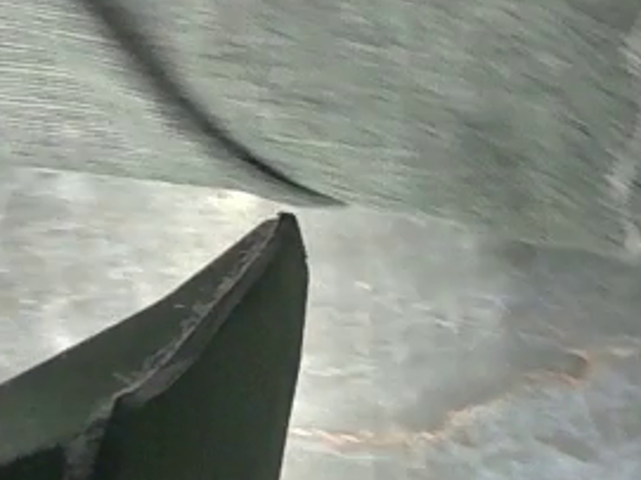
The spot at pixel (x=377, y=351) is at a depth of 20.9 cm.
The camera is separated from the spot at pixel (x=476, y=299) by 20.1 cm.
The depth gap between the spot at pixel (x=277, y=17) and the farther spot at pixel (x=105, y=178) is 2.9 cm.
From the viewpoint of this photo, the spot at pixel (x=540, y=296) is 19.7 cm away.
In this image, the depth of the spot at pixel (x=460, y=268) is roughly 20.1 cm.
